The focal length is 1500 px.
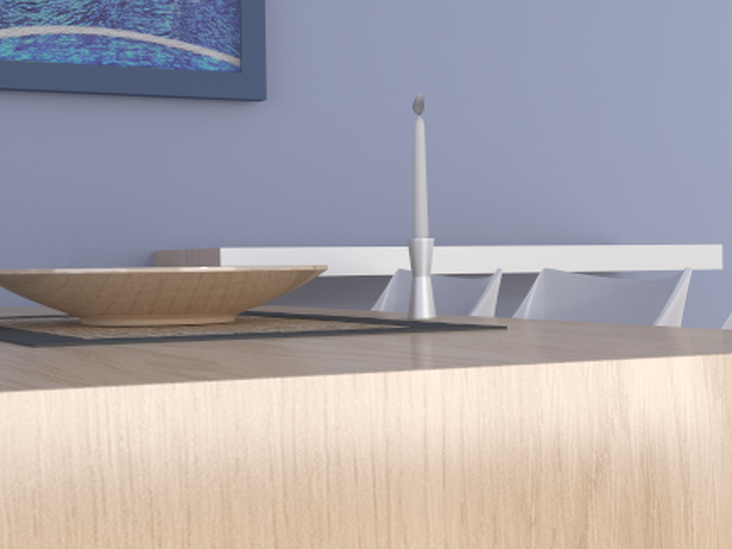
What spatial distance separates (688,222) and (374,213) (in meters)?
0.98

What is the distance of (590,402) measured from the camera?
1283 mm

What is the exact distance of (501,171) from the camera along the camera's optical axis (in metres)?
3.93

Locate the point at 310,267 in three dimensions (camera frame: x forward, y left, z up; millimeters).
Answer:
(2126, 77, 9)

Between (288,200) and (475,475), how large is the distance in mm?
2484

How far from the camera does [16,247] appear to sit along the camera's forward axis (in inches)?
134

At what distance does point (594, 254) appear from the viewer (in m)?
3.50

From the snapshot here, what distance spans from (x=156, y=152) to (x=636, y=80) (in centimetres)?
138

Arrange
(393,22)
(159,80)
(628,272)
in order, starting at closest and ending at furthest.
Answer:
(159,80) → (393,22) → (628,272)

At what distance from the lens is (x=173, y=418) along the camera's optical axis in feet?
3.71

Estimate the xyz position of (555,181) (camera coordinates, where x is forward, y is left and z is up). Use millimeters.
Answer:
(3995, -508, 249)

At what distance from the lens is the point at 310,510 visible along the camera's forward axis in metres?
1.17

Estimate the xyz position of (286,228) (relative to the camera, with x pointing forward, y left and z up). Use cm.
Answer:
(368, 19, 11)

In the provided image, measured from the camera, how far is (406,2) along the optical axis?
381cm

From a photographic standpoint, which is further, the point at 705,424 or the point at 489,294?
the point at 489,294

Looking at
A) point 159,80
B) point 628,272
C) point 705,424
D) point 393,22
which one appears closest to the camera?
point 705,424

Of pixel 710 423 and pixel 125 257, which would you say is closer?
pixel 710 423

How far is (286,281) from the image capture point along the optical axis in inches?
83.3

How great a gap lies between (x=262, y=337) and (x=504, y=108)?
7.46 feet

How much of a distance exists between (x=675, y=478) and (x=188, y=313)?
957mm

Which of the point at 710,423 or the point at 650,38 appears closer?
the point at 710,423

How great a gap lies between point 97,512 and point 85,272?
3.00ft

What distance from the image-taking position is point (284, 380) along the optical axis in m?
1.17
